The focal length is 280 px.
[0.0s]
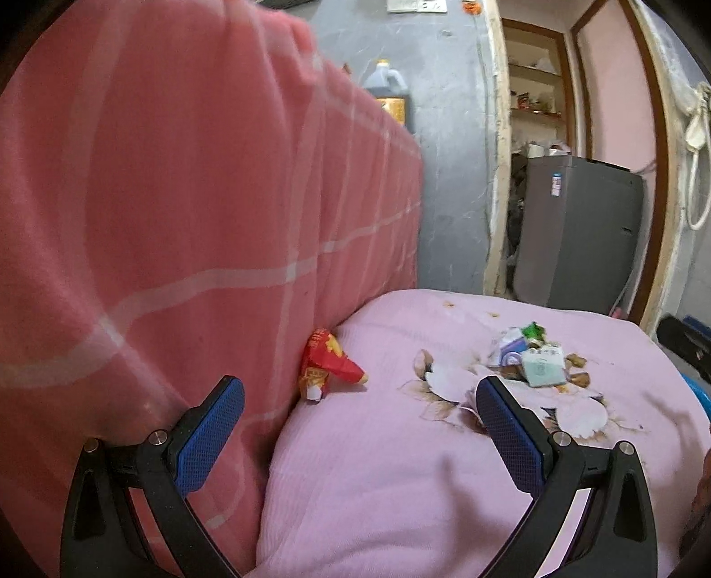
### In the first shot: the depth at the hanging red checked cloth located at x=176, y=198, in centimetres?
6.5

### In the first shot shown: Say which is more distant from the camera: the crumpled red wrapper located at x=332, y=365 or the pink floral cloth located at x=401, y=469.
crumpled red wrapper

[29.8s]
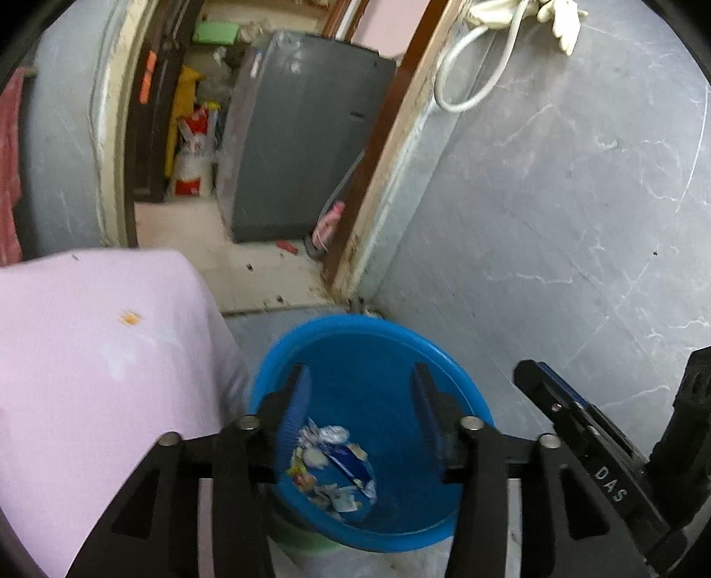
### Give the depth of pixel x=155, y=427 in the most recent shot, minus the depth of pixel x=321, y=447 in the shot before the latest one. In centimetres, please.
-5.9

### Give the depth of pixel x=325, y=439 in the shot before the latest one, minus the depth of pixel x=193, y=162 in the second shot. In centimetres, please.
-97.8

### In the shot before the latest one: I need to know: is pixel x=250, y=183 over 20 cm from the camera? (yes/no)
no

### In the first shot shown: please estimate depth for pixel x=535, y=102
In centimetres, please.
133.4

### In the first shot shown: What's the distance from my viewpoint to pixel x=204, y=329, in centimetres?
8.9

